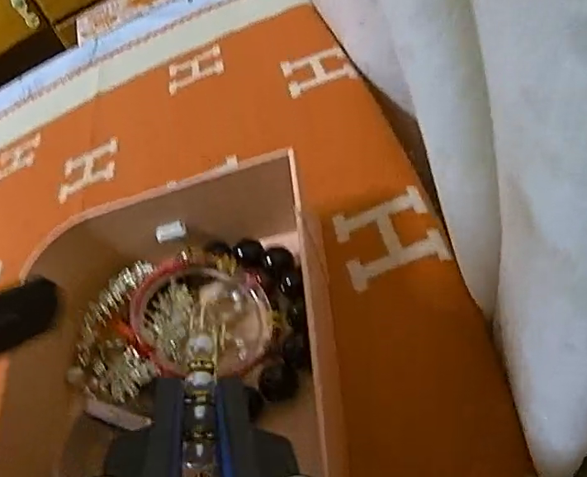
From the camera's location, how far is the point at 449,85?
0.431 feet

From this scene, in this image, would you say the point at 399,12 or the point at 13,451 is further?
the point at 13,451

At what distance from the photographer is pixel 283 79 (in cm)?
32.4

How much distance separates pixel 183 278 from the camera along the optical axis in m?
0.208

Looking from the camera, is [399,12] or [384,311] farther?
[384,311]

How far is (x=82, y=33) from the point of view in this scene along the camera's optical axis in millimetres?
805

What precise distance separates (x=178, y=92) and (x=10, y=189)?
0.154m

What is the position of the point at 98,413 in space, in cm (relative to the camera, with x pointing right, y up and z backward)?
(-7.9, -7.3, -19.0)

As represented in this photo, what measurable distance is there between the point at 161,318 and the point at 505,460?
14.1 cm

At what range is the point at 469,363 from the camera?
0.584ft

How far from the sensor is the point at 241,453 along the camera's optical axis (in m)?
0.090

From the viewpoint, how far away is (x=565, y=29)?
5.2 centimetres

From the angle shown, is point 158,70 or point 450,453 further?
point 158,70

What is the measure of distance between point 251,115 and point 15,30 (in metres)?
0.961

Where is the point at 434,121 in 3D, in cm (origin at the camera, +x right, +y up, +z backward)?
(4.4, 3.5, -14.8)

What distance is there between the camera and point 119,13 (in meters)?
0.815

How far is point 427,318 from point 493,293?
0.093ft
